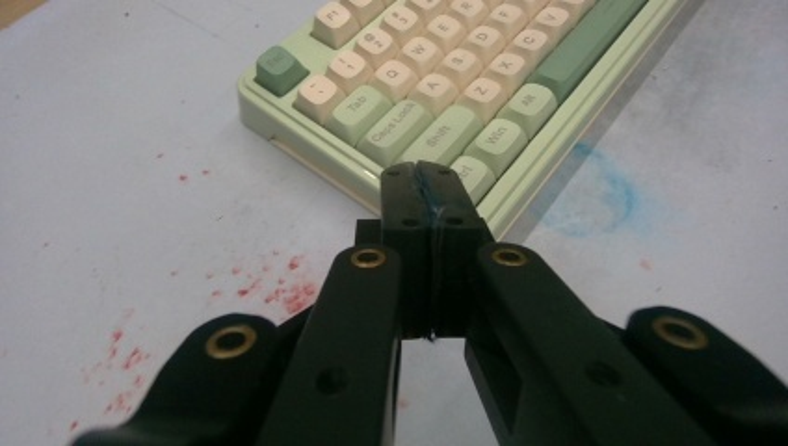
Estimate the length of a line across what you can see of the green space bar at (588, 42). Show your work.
True span ≈ 1.6 cm
Endpoints: (574, 30), (601, 52)
Span in the image = √((601 - 574)² + (52 - 30)²) = 35 px
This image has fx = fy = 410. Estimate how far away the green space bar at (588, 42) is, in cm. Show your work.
Distance = focal length · true span / span in the image = 410 · 1.6 / 35 = 18.7 cm
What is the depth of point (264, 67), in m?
0.181
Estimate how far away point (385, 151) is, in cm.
16.2
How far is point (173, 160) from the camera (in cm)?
21.3
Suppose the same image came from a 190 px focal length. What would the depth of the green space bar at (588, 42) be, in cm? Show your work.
Distance = focal length · true span / span in the image = 190 · 1.6 / 35 = 8.7 cm
